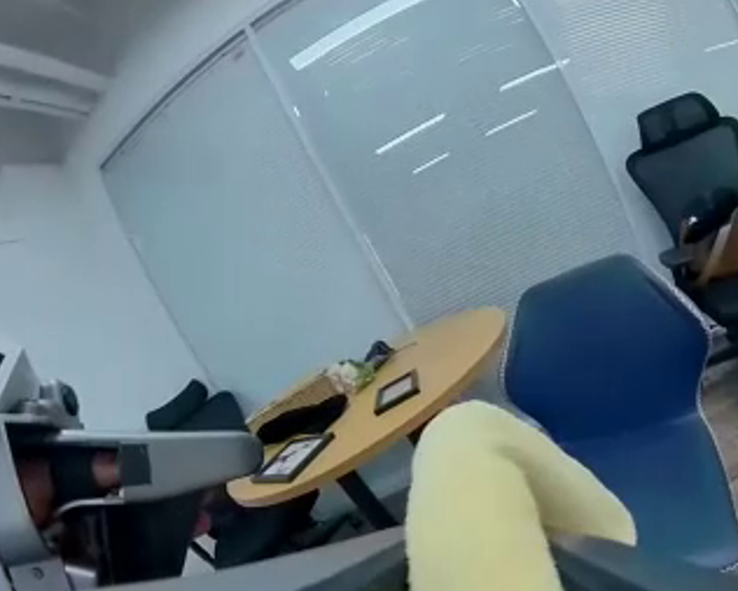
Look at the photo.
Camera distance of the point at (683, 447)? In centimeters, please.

Approximately 45.0 cm.

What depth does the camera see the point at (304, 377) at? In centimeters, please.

Maybe 166.5 cm.

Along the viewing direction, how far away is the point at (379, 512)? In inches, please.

Roughly 43.5 in.

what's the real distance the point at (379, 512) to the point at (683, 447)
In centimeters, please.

Looks like 98.9 cm.

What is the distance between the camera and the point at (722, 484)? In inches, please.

Its depth is about 12.9 in.

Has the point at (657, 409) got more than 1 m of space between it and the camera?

No.

